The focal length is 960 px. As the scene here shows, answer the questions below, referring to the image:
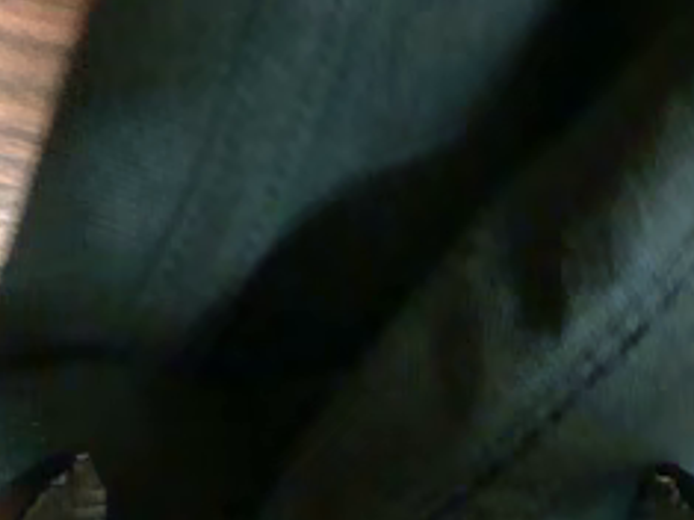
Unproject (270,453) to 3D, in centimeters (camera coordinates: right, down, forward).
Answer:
(-1.0, 2.4, 12.4)

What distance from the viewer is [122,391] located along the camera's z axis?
0.12 meters

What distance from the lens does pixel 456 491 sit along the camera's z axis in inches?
4.33

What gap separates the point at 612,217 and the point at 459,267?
0.02m

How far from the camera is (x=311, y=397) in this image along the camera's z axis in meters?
0.13

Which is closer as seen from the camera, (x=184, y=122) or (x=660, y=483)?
(x=660, y=483)

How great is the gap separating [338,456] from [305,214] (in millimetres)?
29

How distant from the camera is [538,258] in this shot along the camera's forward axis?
11.1cm

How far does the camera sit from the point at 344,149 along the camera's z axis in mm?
117

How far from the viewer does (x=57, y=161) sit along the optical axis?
11.4 centimetres

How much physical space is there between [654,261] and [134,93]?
6.3cm

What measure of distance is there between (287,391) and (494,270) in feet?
0.11

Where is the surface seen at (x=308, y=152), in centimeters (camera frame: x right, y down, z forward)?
(-0.5, -1.3, 11.6)

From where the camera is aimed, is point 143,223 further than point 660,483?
Yes

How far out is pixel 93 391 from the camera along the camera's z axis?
0.12 meters

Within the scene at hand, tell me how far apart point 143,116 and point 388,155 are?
0.098 ft

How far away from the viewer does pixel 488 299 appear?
113 mm

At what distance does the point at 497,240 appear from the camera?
4.52 inches

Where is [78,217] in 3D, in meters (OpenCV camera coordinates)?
(-0.032, -0.005, 0.117)

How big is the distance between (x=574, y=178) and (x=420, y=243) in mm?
22
